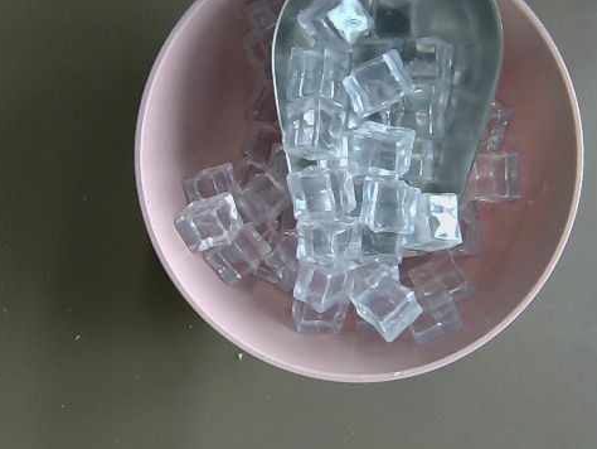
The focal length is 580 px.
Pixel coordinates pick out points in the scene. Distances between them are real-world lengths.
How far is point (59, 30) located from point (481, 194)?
0.856 ft

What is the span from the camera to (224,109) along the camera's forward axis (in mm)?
324

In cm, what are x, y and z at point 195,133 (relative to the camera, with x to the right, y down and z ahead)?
(-5.4, -4.8, 30.7)

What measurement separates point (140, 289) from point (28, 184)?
0.300 feet

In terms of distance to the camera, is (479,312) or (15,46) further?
(15,46)

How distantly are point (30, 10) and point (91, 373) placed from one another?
0.220 meters

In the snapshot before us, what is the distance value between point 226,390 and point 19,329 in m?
0.130

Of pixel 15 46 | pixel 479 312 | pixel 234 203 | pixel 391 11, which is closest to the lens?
pixel 391 11

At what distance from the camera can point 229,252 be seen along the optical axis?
29.4 cm

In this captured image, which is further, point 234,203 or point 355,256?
point 234,203

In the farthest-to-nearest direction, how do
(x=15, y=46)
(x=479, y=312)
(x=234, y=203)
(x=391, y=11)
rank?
(x=15, y=46)
(x=234, y=203)
(x=479, y=312)
(x=391, y=11)

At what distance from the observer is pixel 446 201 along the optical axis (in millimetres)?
260

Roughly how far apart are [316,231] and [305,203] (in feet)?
0.046

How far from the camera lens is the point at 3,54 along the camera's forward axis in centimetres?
34.3

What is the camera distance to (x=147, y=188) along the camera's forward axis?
0.258m

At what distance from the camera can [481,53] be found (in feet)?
0.837

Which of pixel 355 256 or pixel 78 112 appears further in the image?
pixel 78 112

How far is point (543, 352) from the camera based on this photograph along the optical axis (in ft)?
1.200

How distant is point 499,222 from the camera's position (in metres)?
0.309

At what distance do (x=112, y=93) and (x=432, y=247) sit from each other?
21.0cm

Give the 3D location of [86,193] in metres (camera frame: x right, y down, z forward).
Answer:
(-0.128, -0.019, 0.349)

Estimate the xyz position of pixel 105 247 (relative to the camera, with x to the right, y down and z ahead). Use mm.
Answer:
(-117, 14, 351)

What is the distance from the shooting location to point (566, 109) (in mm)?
265
